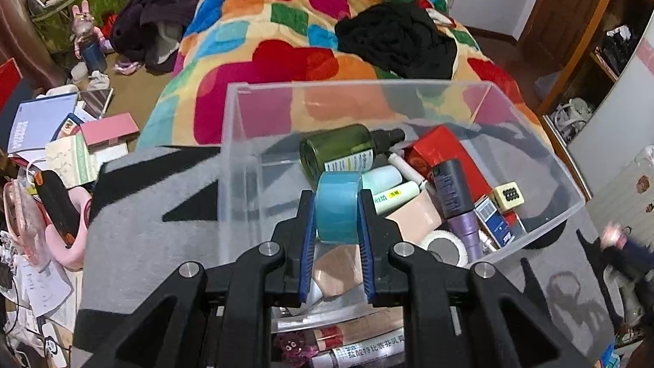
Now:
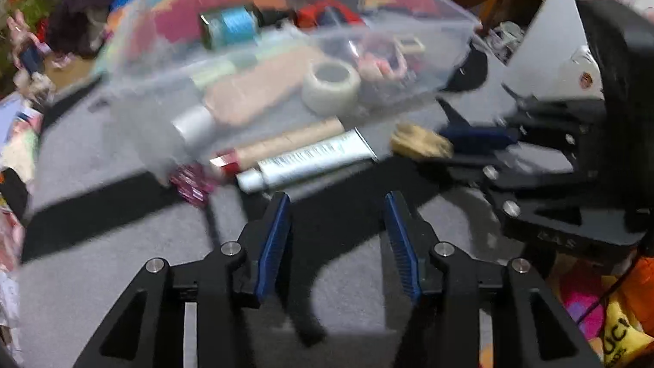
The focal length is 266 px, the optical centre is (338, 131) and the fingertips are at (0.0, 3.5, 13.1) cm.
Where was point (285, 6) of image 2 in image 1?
[392, 121]
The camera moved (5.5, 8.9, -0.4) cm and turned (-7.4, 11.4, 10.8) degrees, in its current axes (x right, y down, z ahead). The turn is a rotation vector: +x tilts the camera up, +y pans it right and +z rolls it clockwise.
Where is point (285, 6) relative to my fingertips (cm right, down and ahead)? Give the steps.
In image 1: (392, 121)
Lens distortion: too large to triangulate
Estimated depth ≈ 25.5 cm
Right of the camera ≈ -5.6 cm
Down from the camera ≈ -13.2 cm
Offset = (right, down, depth) - fingertips = (-5.6, -13.2, 25.5) - (0.0, 3.5, 13.1) = (-5.6, -16.7, 12.4) cm
Between the fingers? no
